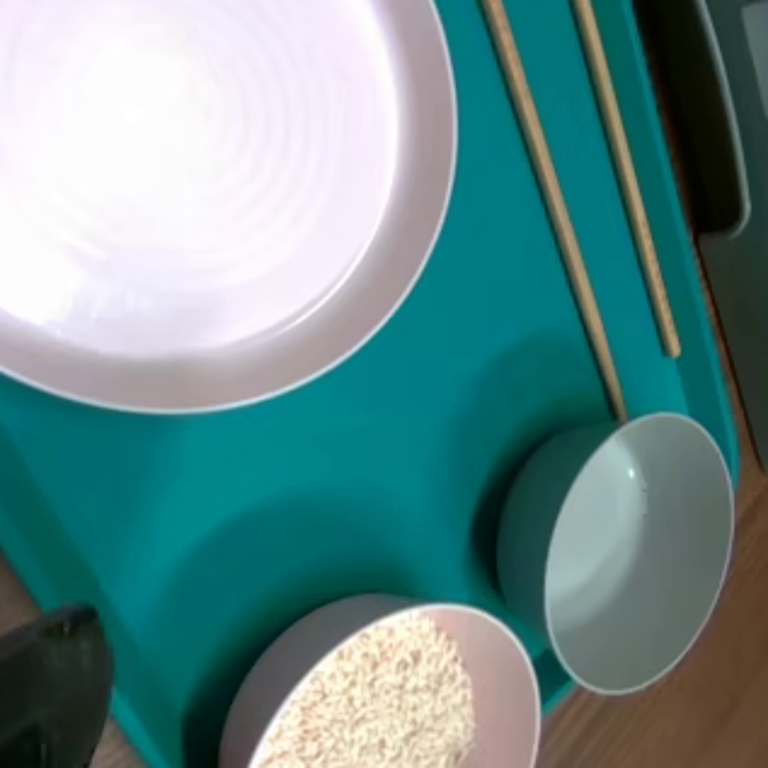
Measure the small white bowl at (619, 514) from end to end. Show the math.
Actual span ≈ 11.4 cm
Edge pixels: (615, 430), (615, 694)
Apparent span = 694 − 430 = 264 px
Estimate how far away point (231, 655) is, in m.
0.274
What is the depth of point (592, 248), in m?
0.359
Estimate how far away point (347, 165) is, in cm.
27.9
